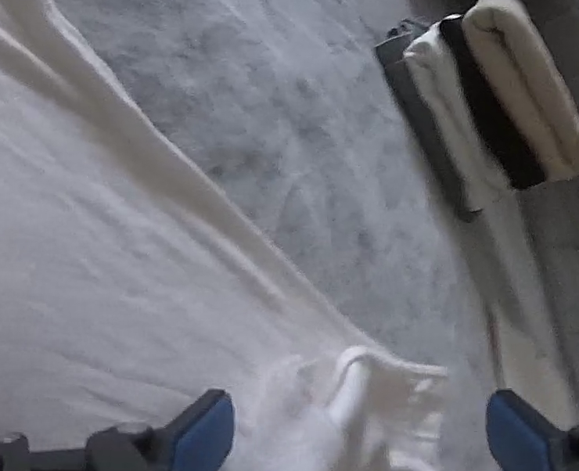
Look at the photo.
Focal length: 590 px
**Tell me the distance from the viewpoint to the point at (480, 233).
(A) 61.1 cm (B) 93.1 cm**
A

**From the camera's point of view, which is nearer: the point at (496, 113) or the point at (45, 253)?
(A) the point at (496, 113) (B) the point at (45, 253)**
B

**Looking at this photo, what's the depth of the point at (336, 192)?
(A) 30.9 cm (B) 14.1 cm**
A

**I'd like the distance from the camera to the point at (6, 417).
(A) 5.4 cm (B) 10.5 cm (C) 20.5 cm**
B

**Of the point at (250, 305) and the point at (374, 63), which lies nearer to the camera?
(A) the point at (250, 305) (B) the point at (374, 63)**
A

